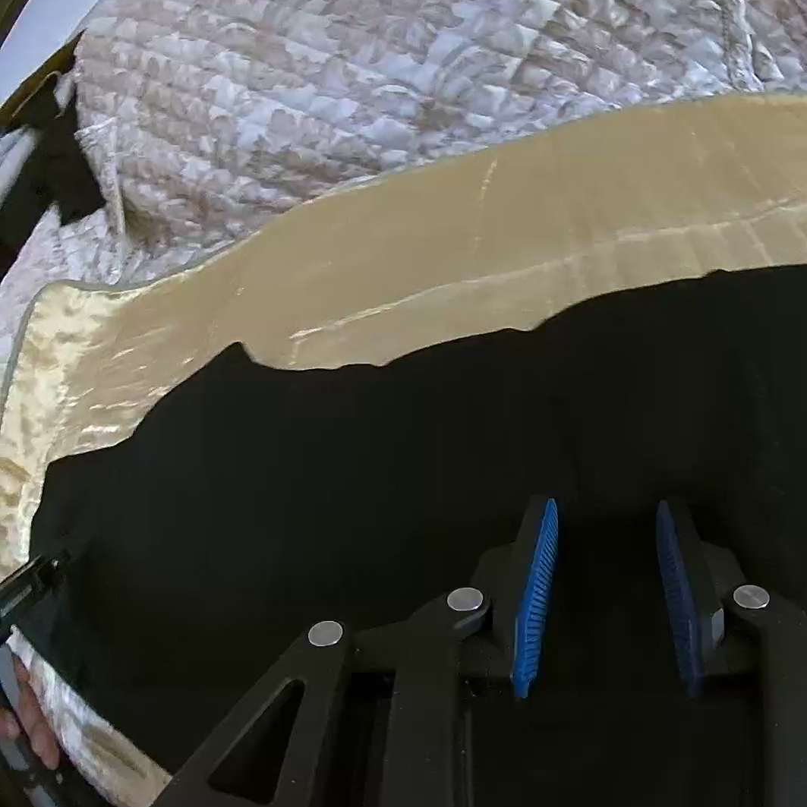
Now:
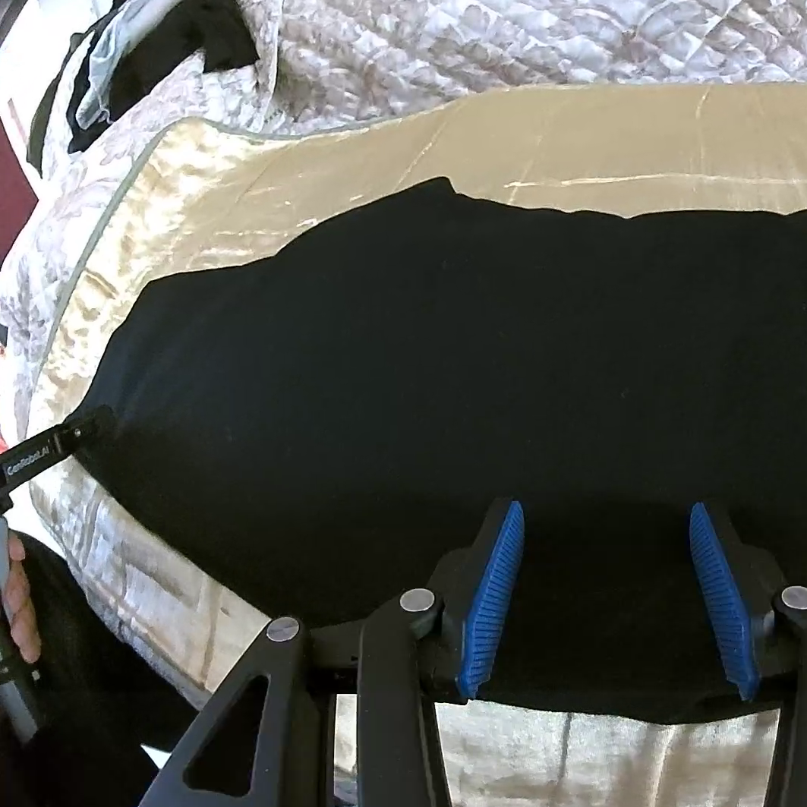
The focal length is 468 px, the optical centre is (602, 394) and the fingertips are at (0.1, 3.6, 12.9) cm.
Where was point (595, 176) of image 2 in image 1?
[366, 308]
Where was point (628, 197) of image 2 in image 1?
[392, 330]
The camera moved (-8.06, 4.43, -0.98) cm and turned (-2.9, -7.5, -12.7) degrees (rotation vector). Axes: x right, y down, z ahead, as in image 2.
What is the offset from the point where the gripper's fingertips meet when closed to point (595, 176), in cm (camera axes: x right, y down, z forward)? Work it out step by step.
Same point in image 1: (366, 308)
Lens distortion: too large to triangulate
Depth by eye ~ 25.2 cm
Right of the camera ~ -0.4 cm
Down from the camera ~ -12.7 cm
From the fingertips = (right, down, depth) - fingertips = (-0.4, -12.7, 25.2) - (0.1, 3.6, 12.9) = (-0.5, -16.3, 12.3) cm
Between the fingers? no
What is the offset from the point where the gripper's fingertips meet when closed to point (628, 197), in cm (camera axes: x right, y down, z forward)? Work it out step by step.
Same point in image 1: (392, 330)
Lens distortion: too large to triangulate
Depth by eye ~ 23.5 cm
Right of the camera ~ 1.4 cm
Down from the camera ~ -10.6 cm
From the fingertips = (right, down, depth) - fingertips = (1.4, -10.6, 23.5) - (0.1, 3.6, 12.9) = (1.3, -14.2, 10.6) cm
Between the fingers? no
